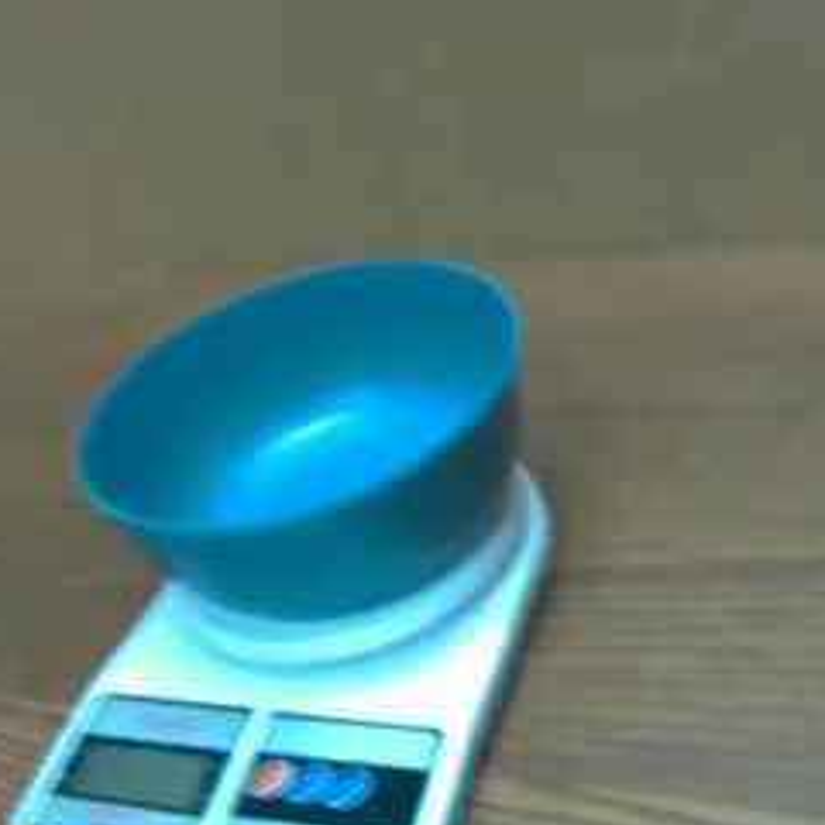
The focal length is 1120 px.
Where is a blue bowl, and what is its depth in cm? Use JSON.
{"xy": [297, 441], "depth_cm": 48.1}
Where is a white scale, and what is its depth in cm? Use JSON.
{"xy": [259, 768], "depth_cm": 37.3}
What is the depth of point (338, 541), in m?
0.354
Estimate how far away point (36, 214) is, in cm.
80.2
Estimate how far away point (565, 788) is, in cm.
36.5
